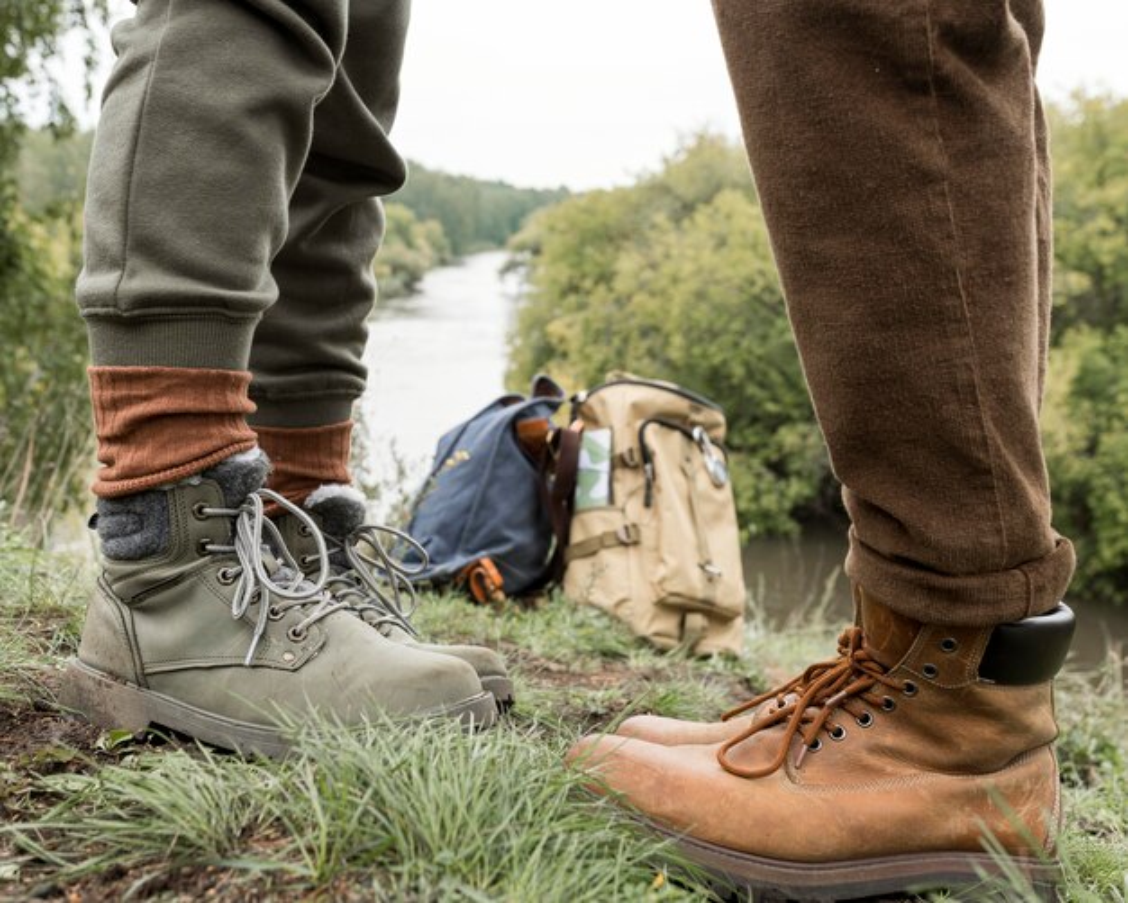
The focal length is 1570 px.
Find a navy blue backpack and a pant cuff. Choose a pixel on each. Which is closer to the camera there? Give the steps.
Navy blue backpack: pixel (498, 500), depth ≈ 240.0 cm
Pant cuff: pixel (964, 588), depth ≈ 104.5 cm
Comparison: 104.5 < 240.0
Answer: pant cuff
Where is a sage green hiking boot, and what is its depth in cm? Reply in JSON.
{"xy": [240, 626], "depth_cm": 115.1}
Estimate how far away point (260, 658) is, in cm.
114.0
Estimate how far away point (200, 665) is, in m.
1.146
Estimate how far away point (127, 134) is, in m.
1.104
